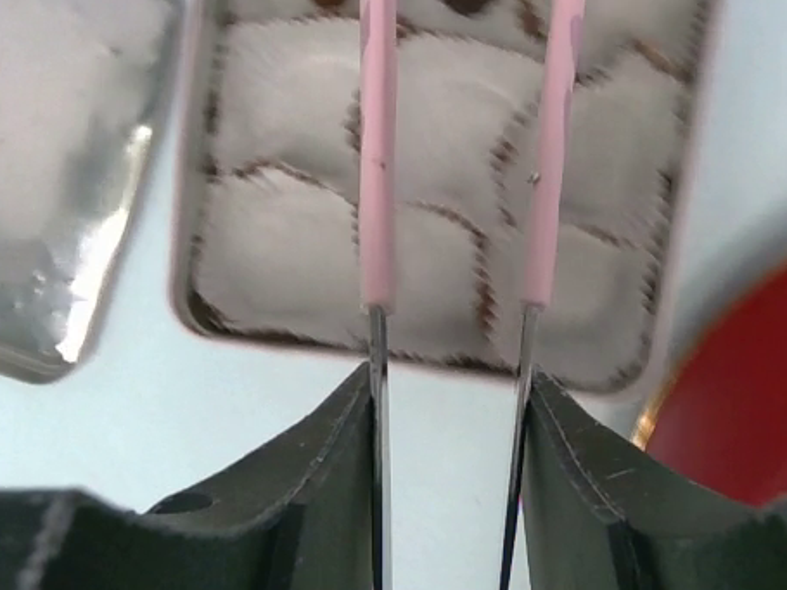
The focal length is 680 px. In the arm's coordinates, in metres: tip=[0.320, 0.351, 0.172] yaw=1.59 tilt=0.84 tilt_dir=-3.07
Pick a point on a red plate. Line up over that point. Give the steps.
Red plate: at (761, 419)
Going straight down, the gripper lands at: (469, 326)
Error right in the image ~ 0.126 m
Error up in the image ~ -0.043 m
Image right, in the arm's axes = (cos(yaw), sin(yaw)) = (cos(1.59), sin(1.59)) = (-0.019, 1.000)
Image up, in the arm's axes = (-sin(yaw), cos(yaw)) = (-1.000, -0.019)
Move = error right * image right + error up * image up = 0.126 * (-0.019, 1.000) + (-0.043) * (-1.000, -0.019) = (0.041, 0.127) m
Goal = tip + move = (0.320, 0.351) + (0.041, 0.127) = (0.361, 0.478) m
Distance to move = sqrt(0.041**2 + 0.127**2) = 0.133 m
Lined up already (within 0.02 m)? 0.133 >= 0.02, so no
